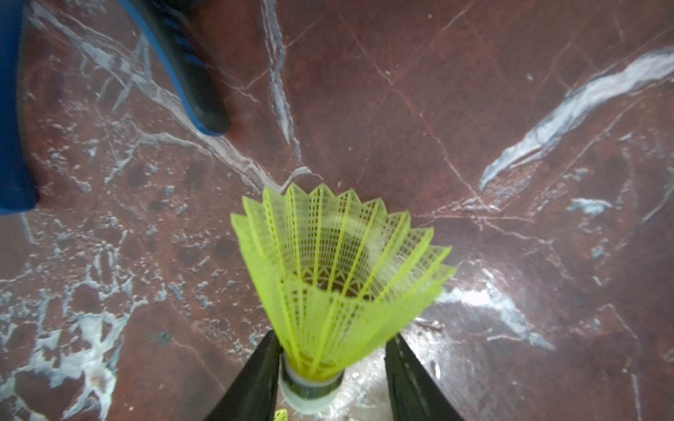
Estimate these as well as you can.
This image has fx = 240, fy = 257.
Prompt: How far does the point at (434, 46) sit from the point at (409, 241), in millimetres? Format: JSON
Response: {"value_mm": 78}

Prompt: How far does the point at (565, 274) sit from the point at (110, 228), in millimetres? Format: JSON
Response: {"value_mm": 209}

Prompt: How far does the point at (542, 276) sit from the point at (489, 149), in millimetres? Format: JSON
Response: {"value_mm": 56}

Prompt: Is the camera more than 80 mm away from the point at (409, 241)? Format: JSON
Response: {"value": true}

